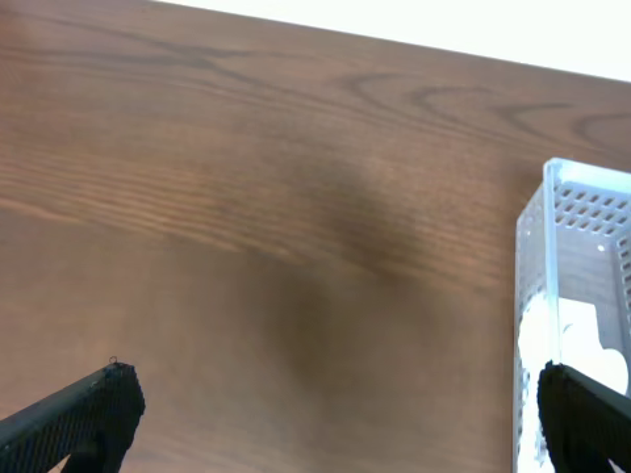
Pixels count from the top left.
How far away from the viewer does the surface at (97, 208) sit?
Its depth is about 43.2 cm.

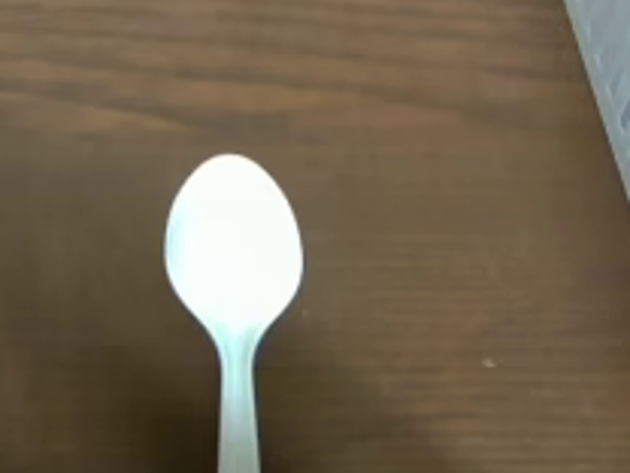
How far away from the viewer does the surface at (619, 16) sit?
Its depth is about 30.2 cm.

